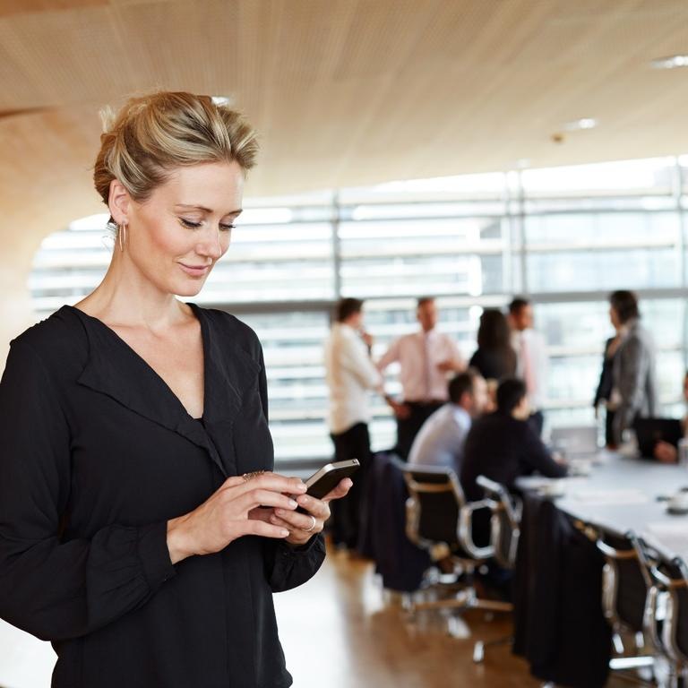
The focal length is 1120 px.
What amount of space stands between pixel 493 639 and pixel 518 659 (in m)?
0.46

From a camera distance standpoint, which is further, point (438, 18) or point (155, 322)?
point (438, 18)

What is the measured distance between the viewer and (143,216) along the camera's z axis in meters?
1.53

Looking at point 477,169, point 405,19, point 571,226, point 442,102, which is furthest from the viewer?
point 571,226

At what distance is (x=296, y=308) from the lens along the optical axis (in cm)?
1082

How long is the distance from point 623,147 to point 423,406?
8.23ft

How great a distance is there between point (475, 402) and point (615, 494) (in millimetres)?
1735

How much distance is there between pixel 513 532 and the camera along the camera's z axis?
5.66 m

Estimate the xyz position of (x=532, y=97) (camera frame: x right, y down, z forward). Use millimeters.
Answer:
(1027, -1344, 6121)

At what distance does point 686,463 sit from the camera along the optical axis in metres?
6.51

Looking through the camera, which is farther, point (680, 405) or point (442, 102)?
point (680, 405)

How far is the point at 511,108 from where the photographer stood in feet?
21.2

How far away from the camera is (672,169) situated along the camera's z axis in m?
11.0

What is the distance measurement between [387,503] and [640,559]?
3.12 metres

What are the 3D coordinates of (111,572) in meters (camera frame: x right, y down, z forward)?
(-0.30, 0.29, 1.44)

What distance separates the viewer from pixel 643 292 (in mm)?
10984

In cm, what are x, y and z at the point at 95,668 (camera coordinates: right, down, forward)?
(-34, 44, 152)

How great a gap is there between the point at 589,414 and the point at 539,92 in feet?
18.8

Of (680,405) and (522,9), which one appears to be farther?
(680,405)

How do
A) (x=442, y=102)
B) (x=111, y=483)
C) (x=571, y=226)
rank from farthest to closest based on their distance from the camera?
1. (x=571, y=226)
2. (x=442, y=102)
3. (x=111, y=483)

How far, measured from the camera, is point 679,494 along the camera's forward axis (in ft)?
16.3

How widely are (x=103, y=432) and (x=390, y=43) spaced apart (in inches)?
128

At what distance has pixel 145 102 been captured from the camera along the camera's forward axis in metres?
1.52
